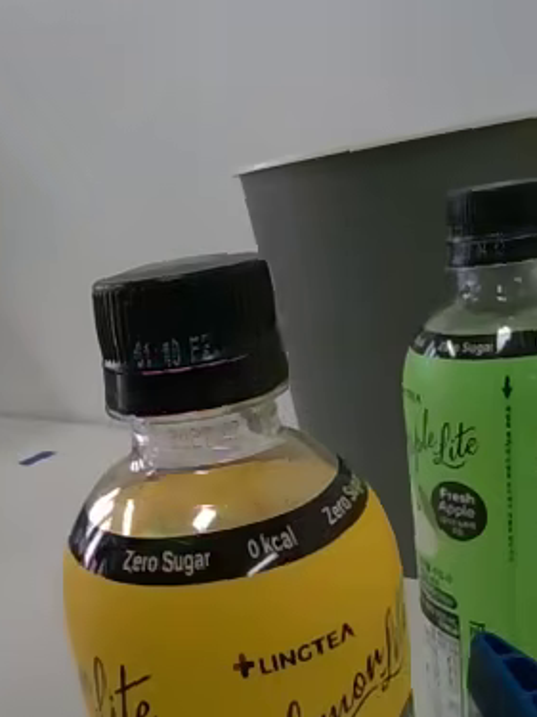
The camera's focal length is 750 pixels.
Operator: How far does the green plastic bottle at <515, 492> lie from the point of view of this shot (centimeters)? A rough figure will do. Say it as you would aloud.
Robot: twenty-two centimetres
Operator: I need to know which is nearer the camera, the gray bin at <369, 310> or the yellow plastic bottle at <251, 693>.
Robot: the yellow plastic bottle
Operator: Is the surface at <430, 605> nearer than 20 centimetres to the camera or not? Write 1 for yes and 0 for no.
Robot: 0
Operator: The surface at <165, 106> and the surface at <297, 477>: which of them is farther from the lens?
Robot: the surface at <165, 106>
